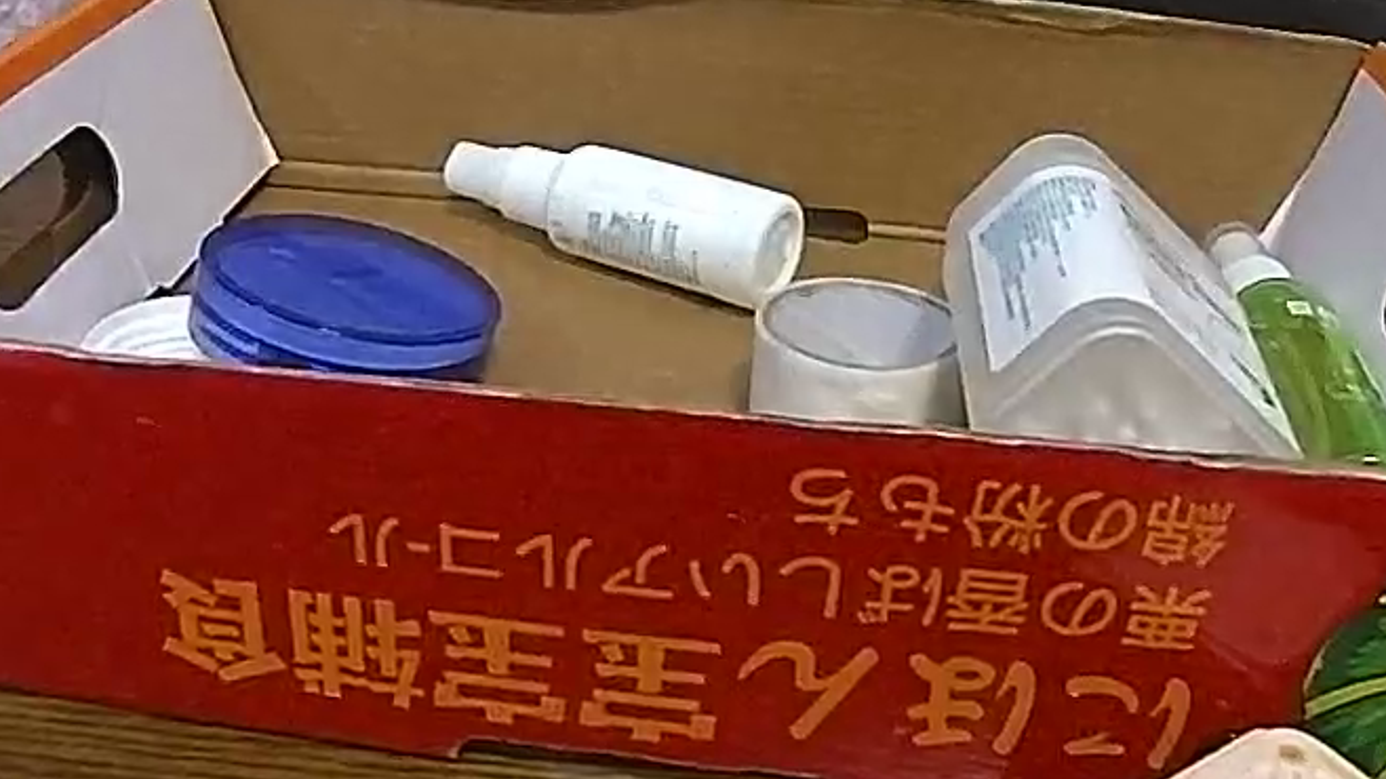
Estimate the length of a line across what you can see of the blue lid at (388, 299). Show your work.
Real span: about 6.8 cm
Endpoints: (186, 282), (502, 310)
Apparent span = sqrt((502 - 186)^2 + (310 - 282)^2) = 317 px
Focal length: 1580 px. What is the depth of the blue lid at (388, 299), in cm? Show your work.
Distance = focal length * real span / apparent span = 1580 * 6.8 / 317 = 33.9 cm
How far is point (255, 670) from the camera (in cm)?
23.7
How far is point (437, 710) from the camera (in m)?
0.234
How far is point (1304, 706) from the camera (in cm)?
20.6
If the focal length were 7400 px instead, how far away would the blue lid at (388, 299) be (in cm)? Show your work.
Distance = focal length * real span / apparent span = 7400 * 6.8 / 317 = 158.7 cm
